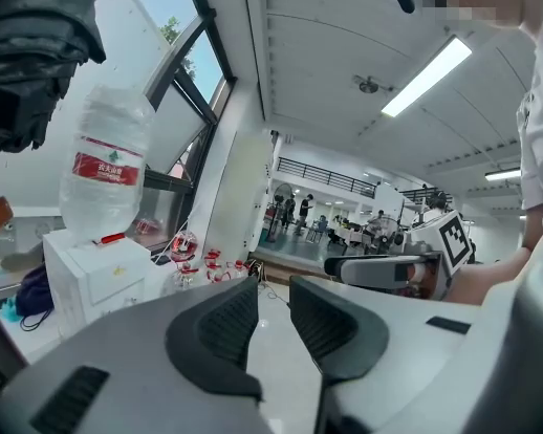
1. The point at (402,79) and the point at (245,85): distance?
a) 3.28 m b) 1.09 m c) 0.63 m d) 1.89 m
d)
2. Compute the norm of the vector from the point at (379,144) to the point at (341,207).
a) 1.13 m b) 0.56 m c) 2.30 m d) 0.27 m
c)
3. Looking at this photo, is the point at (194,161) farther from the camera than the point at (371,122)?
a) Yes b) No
b)
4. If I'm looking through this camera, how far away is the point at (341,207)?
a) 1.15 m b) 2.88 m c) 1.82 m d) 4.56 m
d)
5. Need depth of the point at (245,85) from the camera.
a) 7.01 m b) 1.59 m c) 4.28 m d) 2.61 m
b)
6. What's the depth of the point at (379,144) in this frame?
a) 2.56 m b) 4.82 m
a)
